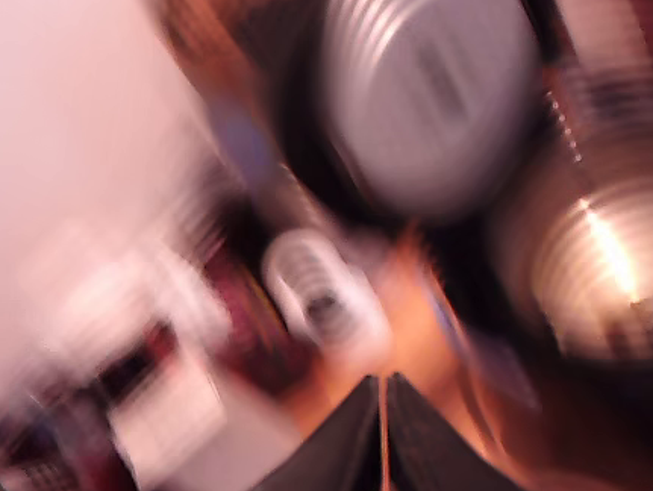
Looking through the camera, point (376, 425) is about 11.4 centimetres away.
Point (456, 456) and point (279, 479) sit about 2.5 centimetres from each other.
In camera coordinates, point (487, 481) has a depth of 8.9 centimetres.
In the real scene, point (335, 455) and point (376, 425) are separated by 1.7 centimetres, point to point.
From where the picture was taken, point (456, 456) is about 9.6 centimetres away.
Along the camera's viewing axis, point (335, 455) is 9.8 centimetres out.
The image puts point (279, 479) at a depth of 9.2 centimetres.
